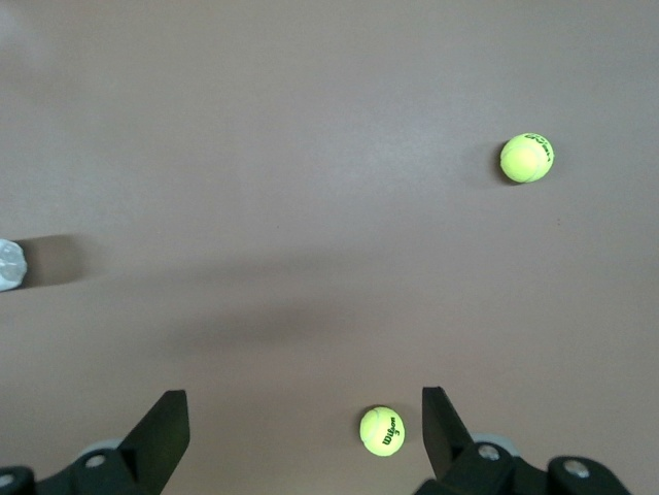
* **camera depth of the surface at (316, 207):** 59.9 centimetres
* **depth at the surface at (566, 163):** 58.1 centimetres
* **the surface at (344, 18) depth (from camera):** 56.0 centimetres
